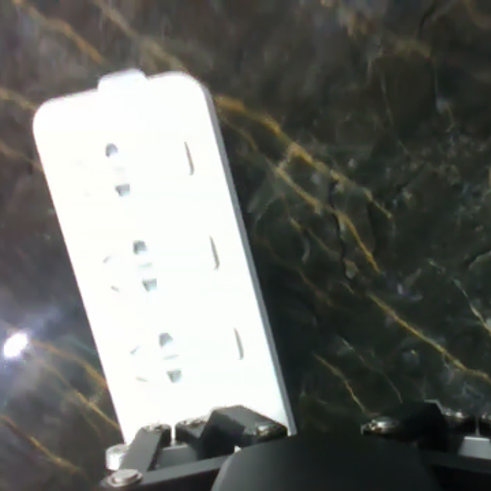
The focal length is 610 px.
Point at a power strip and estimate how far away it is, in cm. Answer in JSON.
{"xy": [127, 135], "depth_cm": 26.2}
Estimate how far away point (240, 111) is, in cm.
29.2
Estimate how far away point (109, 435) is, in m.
0.309
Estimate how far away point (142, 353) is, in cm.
27.5
